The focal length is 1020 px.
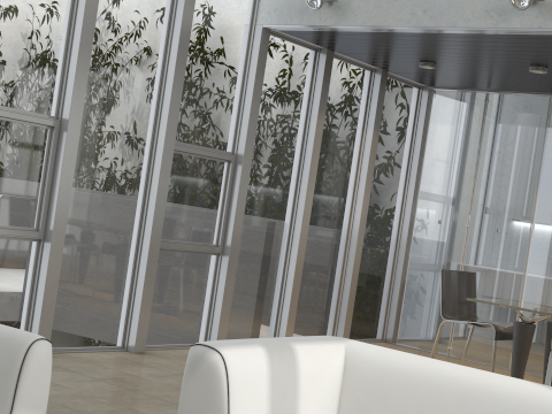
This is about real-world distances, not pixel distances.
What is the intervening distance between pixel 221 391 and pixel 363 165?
6307mm

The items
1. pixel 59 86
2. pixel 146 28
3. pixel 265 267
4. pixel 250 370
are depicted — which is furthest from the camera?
pixel 265 267

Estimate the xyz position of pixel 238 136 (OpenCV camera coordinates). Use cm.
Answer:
(-31, -58, 845)

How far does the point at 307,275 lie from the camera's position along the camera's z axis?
9466 mm

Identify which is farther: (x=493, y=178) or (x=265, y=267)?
(x=493, y=178)

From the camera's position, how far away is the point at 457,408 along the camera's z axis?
391 cm

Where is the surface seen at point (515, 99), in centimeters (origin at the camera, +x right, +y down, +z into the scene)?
(236, -106, 993)

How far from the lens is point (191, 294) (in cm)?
828

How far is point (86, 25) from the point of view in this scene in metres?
7.01

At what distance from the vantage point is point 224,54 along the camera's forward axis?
325 inches

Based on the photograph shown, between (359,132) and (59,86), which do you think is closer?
(59,86)

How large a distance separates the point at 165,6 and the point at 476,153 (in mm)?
3843

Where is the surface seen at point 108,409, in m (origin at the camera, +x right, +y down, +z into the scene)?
(-0.92, 1.12, 5.67)

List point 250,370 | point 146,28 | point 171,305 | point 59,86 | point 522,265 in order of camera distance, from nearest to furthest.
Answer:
1. point 250,370
2. point 59,86
3. point 146,28
4. point 171,305
5. point 522,265

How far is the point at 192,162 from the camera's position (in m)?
8.11

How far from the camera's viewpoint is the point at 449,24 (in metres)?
7.31

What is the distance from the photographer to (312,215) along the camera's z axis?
942 cm

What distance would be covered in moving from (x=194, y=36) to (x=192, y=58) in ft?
0.55

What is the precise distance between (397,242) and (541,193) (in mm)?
1643

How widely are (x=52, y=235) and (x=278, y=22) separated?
2.63 metres

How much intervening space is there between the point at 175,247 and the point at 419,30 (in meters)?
2.51

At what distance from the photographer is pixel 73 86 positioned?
22.9 ft

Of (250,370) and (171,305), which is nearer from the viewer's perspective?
(250,370)
